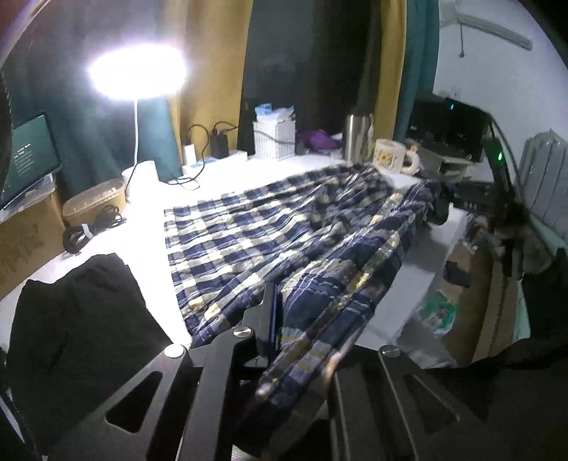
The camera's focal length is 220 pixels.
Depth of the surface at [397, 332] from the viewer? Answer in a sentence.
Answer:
The surface at [397, 332] appears at a camera distance of 21.1 cm.
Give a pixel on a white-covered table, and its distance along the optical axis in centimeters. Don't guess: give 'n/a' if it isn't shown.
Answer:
[149, 220], 36.2 cm
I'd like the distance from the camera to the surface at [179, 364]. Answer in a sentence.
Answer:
From the viewpoint of this photo, the surface at [179, 364] is 5.8 cm away.
